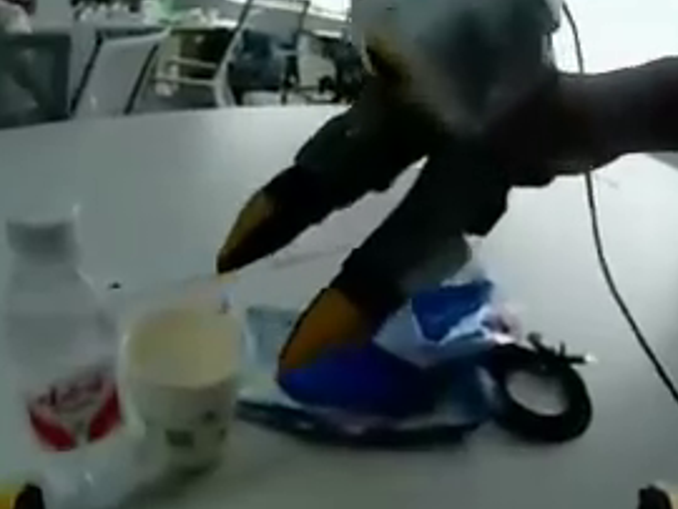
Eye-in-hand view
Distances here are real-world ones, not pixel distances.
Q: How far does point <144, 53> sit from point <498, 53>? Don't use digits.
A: one thousand one hundred eighty-six millimetres
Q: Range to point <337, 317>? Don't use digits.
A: two hundred thirty-eight millimetres
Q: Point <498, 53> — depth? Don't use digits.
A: one hundred eighty-nine millimetres
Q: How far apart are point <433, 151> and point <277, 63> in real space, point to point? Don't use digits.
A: two thousand eight hundred forty-eight millimetres
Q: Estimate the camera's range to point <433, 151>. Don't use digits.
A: two hundred forty-one millimetres
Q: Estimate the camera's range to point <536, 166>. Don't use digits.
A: two hundred forty-five millimetres
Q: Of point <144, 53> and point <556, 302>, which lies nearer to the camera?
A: point <556, 302>
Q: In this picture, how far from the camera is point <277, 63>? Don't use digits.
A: two thousand eight hundred sixty-eight millimetres
